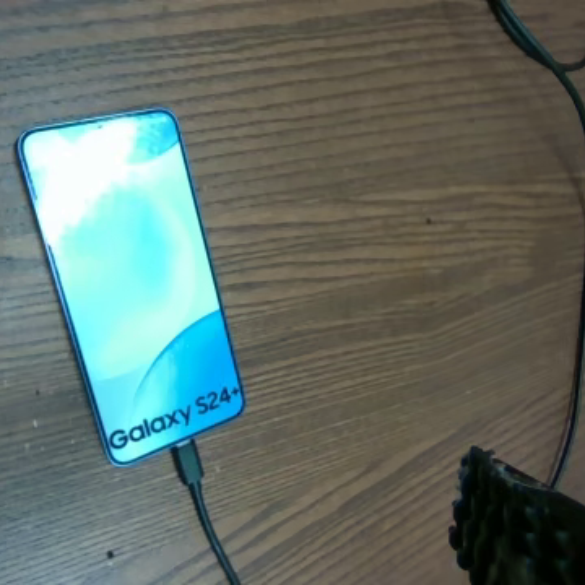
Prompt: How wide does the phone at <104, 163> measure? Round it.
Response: That'd be about 7 centimeters.

